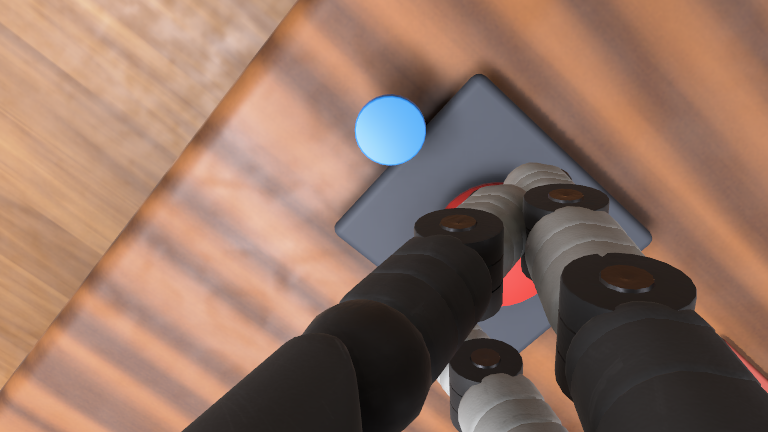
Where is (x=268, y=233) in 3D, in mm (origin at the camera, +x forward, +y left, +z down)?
(311, 63, 10)

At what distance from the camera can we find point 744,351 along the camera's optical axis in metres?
0.335

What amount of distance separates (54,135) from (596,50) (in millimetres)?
1070

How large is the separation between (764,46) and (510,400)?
24.9cm

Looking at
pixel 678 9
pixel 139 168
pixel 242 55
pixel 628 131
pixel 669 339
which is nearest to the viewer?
pixel 669 339

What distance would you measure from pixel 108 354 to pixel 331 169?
18.5 cm

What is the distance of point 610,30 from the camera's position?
0.266m

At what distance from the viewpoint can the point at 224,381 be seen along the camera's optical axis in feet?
1.154

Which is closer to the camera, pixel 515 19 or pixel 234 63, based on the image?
pixel 515 19

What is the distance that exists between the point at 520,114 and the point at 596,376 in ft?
0.711

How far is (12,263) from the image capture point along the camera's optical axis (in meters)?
1.169

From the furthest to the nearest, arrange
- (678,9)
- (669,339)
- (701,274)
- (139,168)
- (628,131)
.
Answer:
(139,168)
(701,274)
(628,131)
(678,9)
(669,339)

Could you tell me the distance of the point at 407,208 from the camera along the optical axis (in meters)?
0.288

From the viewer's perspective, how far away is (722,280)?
1.039ft

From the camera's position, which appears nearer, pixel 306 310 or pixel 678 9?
pixel 678 9

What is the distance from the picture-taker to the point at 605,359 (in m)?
0.067

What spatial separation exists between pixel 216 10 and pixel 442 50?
2.659 ft

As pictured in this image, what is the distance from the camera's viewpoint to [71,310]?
1.109ft

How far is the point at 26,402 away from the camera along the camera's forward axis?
14.24 inches

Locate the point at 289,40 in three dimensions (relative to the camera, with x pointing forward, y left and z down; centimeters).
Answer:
(27.3, 4.5, -8.4)

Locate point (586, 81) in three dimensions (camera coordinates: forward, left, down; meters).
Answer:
(0.276, -0.099, -0.065)

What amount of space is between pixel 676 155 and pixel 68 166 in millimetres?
1097
